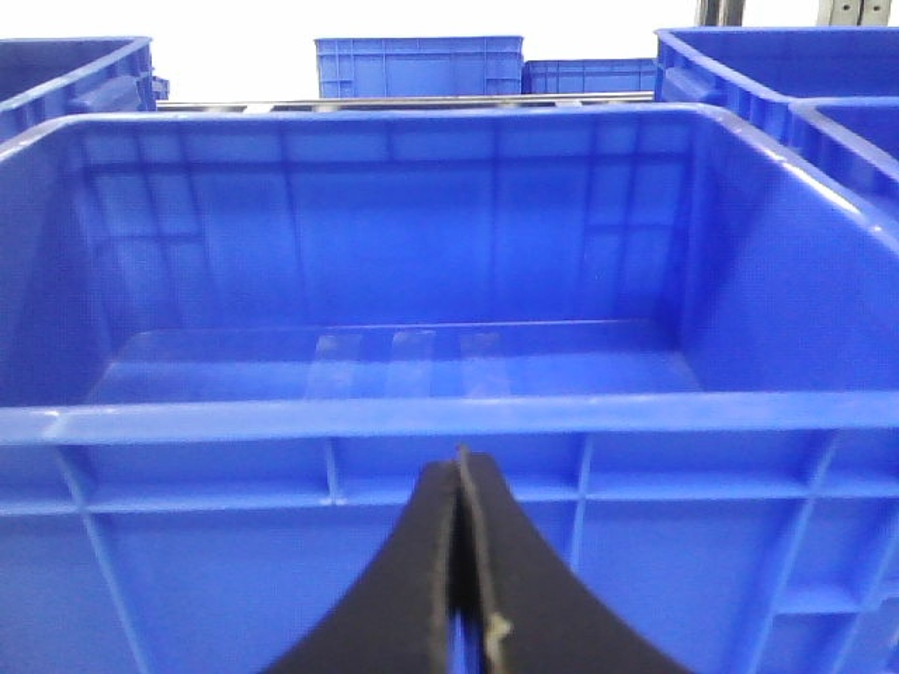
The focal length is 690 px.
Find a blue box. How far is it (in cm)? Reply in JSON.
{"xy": [370, 66], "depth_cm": 130.9}
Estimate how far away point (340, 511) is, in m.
0.197
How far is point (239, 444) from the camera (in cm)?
18.2
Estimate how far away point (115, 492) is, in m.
0.191
